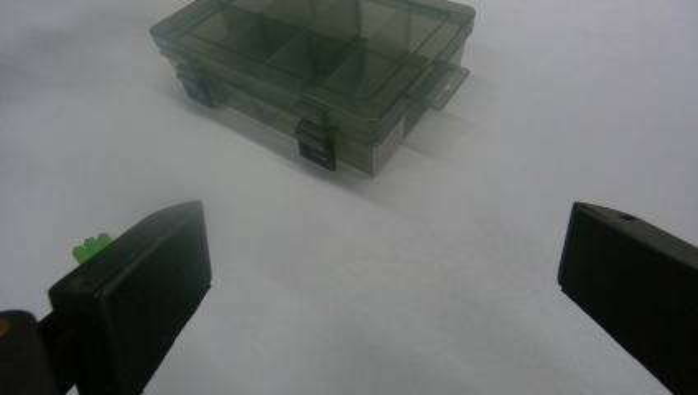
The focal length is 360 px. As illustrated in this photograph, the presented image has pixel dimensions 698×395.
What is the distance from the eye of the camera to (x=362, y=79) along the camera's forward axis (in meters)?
0.245

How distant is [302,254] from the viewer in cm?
20.5

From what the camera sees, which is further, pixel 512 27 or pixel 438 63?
pixel 512 27

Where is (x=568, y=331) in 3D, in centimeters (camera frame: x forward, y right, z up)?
(16.9, 10.5, -6.4)

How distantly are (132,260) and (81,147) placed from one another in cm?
27.1

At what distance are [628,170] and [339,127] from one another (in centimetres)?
17.6

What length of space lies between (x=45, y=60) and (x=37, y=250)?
228mm

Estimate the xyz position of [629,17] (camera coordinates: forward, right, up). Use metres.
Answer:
(0.297, 0.235, 0.150)

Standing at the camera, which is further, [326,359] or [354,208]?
[354,208]

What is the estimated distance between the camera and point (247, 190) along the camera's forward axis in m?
0.234

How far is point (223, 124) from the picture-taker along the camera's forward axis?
271mm

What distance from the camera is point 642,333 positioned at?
0.071 meters

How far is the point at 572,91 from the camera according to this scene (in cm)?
25.6

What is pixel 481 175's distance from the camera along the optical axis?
223 mm

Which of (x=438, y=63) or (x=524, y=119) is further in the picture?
(x=524, y=119)

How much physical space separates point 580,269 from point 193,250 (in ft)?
0.299

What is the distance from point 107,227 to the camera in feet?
0.750
